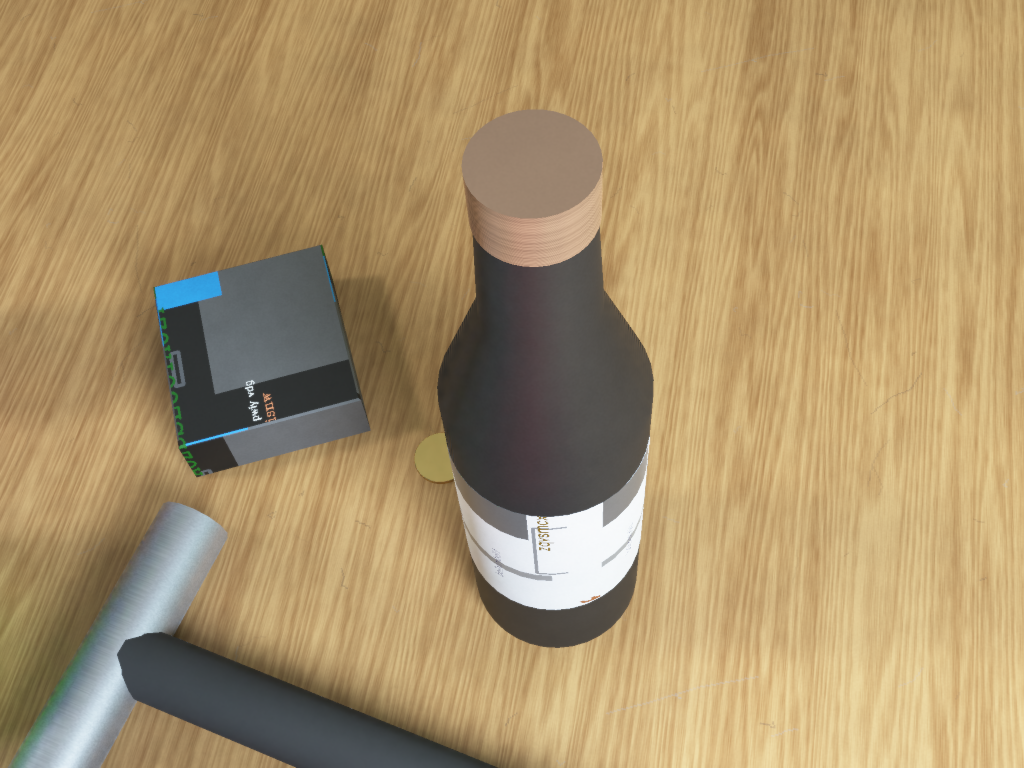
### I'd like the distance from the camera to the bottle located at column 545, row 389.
Depth: 30.8 cm.

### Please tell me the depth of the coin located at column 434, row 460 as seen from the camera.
Its depth is about 48.6 cm.

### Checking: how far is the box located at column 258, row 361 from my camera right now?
Roughly 48.4 cm from the viewpoint.

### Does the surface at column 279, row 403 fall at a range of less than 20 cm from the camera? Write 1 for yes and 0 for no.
0

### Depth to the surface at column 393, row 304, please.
That's 52.6 cm.

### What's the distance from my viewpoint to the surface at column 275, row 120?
Somewhere near 58.3 cm.

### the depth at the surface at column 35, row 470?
Its depth is about 49.5 cm.

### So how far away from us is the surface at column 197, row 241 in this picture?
Maybe 54.9 cm.

